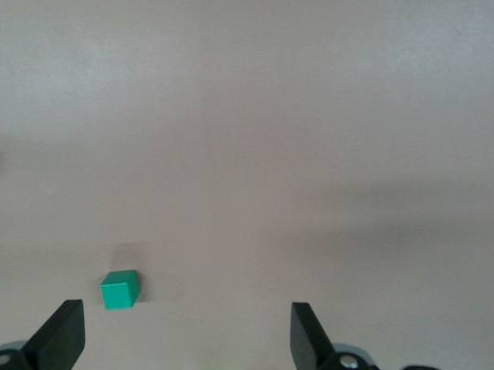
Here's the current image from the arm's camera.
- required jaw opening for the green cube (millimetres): 66
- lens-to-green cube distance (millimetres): 595
